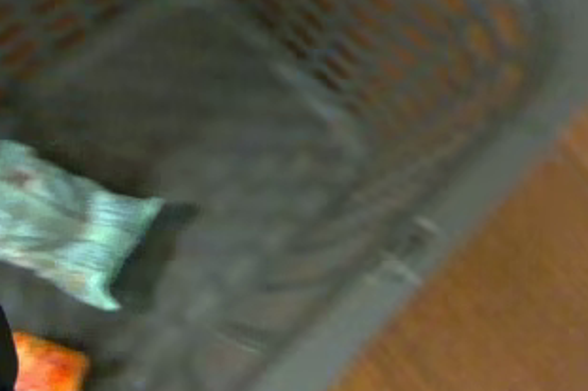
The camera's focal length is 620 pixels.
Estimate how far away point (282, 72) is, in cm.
51.2
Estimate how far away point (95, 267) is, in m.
0.414
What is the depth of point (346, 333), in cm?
21.0
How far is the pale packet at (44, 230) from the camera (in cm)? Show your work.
Real span ~ 7.0 cm
Endpoints: (28, 271), (67, 173)
Apparent span = sqrt((67 - 28)**2 + (271 - 173)**2) = 105 px
Depth = focal length * real span / apparent span = 620 * 7.0 / 105 = 41.3 cm
